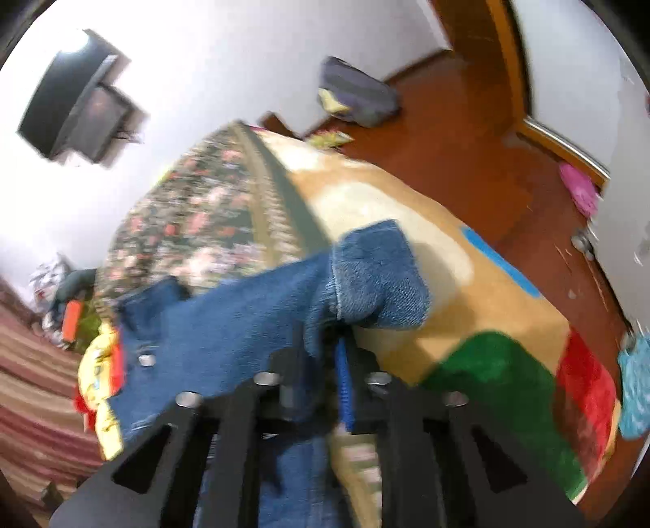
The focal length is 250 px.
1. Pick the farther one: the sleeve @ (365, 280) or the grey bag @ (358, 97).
the grey bag
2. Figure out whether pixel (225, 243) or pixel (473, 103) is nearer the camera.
pixel (225, 243)
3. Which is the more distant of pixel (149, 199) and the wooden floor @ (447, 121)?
the wooden floor @ (447, 121)
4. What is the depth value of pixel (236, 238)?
11.7 inches
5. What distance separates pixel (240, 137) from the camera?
24.6 inches
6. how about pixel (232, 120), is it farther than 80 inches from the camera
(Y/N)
N
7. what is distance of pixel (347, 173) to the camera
12.0 inches
